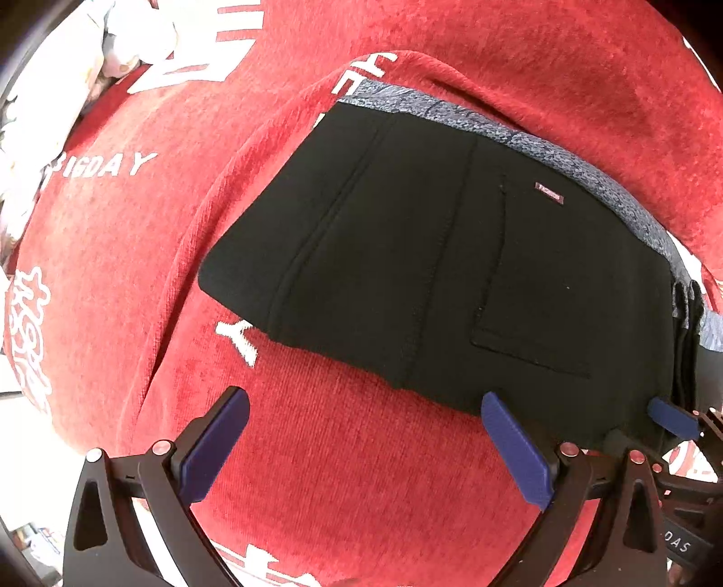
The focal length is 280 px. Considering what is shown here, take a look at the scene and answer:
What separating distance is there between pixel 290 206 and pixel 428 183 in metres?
0.080

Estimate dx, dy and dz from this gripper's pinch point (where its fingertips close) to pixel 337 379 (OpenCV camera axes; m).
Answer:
(-0.013, 0.005, 0.018)

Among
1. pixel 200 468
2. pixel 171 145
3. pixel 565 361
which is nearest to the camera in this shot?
pixel 200 468

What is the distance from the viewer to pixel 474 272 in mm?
134

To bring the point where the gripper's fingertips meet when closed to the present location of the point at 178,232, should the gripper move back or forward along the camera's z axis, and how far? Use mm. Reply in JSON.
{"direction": "forward", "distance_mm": 36}

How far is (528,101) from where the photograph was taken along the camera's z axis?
16.1cm

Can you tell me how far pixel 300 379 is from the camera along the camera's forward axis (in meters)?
0.150

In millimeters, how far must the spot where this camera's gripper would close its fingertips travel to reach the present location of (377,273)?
52

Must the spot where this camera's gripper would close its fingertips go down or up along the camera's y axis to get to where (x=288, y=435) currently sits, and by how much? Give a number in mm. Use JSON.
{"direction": "down", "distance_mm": 39}

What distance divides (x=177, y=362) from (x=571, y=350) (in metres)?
0.240

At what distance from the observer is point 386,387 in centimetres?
14.7

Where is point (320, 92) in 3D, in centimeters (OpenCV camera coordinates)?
(-3.6, -18.2, 18.3)

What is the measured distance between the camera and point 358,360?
130mm

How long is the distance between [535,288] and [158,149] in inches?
12.32

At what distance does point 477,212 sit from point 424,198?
3.2 centimetres

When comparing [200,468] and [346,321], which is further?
[346,321]

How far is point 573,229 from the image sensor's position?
13.9cm

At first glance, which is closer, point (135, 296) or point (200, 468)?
point (200, 468)

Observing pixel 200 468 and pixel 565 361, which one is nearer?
pixel 200 468

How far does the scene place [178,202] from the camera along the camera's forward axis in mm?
169

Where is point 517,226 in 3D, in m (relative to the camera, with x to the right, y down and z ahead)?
(0.090, -0.047, 0.140)

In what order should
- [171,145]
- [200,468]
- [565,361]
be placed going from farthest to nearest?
[171,145], [565,361], [200,468]

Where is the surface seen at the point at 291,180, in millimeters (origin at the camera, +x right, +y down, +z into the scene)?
(-43, -76, 152)

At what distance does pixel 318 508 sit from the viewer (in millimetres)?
137

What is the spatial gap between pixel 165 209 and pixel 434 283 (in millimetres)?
203

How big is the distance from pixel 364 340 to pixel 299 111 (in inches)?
7.53

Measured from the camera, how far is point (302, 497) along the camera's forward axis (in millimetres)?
139
